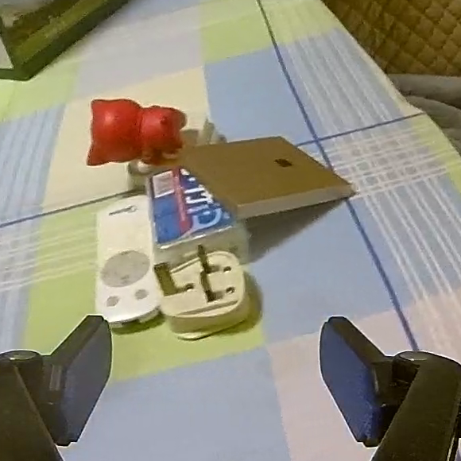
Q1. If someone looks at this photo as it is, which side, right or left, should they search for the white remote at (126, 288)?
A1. Left.

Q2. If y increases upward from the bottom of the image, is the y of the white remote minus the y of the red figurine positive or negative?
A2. Negative.

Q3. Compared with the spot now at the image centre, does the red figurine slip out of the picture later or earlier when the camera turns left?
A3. Later.

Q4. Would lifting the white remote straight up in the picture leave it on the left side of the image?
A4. Yes.

